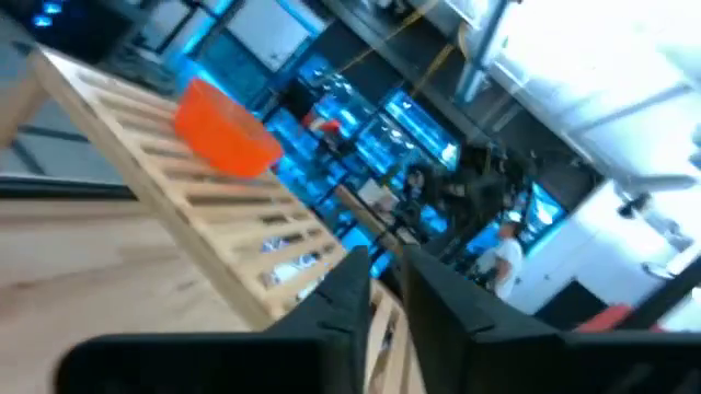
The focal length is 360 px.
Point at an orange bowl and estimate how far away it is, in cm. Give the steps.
Pixel: (222, 131)
Edge pixels: (182, 99), (267, 169)
Span in the image = sqrt((267 - 182)**2 + (169 - 99)**2) = 110 px
True span ~ 10.3 cm
Distance = focal length * true span / span in the image = 360 * 10.3 / 110 = 33.7 cm
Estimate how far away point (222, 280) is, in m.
0.240
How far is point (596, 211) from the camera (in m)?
4.229
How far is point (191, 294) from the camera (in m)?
0.471
